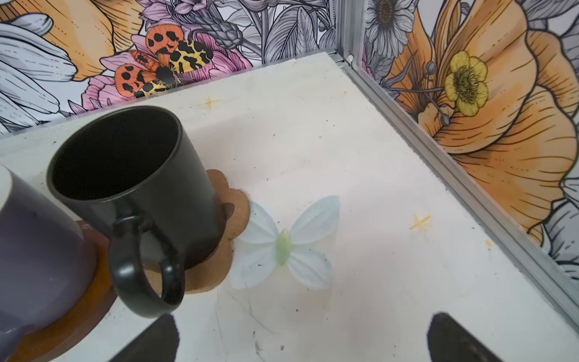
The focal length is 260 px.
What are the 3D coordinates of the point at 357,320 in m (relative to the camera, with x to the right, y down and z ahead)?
(0.050, 0.096, 0.187)

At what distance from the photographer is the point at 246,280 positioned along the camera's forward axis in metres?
0.215

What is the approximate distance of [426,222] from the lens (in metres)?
0.227

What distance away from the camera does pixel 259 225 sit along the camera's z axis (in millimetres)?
245

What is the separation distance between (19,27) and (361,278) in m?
0.480

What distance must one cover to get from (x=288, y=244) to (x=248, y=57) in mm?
340

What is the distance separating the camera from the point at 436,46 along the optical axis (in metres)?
0.300

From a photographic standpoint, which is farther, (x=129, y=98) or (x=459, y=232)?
(x=129, y=98)

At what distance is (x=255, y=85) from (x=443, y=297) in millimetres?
337

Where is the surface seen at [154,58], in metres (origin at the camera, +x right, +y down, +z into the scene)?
(-0.204, -0.175, 0.405)

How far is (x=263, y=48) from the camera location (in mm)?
446

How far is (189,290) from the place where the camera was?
0.212 m

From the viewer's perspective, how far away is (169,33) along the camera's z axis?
0.389 metres

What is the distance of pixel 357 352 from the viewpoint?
0.576ft

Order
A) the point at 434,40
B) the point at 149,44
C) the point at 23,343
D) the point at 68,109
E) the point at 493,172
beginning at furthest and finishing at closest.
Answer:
the point at 68,109
the point at 149,44
the point at 434,40
the point at 493,172
the point at 23,343

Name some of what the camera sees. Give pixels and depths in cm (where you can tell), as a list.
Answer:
- black mug (133,184)
- paw-shaped coaster (229,216): 24.6 cm

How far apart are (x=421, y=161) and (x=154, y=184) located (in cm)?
24.8

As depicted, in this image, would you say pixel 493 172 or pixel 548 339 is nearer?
pixel 548 339
